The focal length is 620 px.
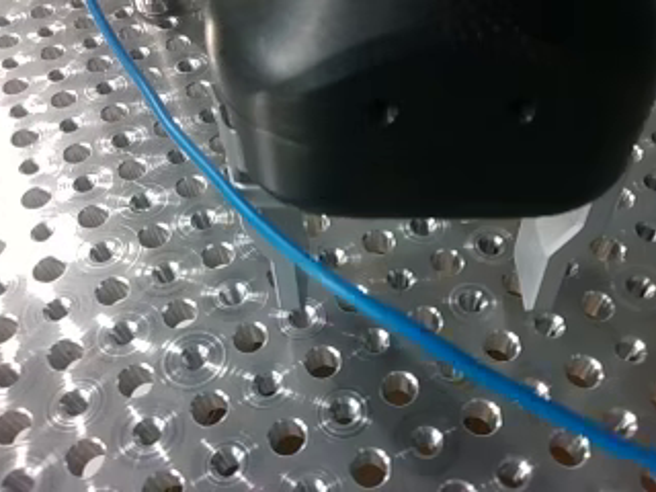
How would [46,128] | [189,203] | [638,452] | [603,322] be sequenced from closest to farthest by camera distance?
[638,452], [603,322], [189,203], [46,128]

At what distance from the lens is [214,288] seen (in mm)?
170

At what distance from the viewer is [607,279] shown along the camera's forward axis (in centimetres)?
16.3

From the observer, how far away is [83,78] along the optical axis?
22.7 centimetres

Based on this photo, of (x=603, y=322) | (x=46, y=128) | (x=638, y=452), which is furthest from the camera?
(x=46, y=128)

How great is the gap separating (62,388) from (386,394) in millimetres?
78

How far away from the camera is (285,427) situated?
0.148 metres

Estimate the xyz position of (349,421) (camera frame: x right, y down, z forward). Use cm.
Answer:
(0.5, 4.2, 14.7)

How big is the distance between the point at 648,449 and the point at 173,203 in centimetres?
14.2

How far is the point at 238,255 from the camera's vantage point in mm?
176

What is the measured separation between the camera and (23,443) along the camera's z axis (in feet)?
0.483

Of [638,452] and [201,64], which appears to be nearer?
[638,452]

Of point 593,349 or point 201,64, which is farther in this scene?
point 201,64

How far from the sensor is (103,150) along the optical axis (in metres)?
0.204

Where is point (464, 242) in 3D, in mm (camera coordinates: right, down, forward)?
(39, -1, 174)

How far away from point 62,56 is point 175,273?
11.0 centimetres

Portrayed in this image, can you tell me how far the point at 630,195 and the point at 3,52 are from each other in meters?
0.222

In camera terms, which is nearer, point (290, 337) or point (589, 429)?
point (589, 429)

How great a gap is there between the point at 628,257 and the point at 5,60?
22.1cm

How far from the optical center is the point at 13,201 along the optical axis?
0.633 feet

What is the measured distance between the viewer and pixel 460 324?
158mm

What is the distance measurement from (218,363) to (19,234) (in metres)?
0.075

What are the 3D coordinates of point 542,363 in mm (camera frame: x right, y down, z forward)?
(53, 29, 150)
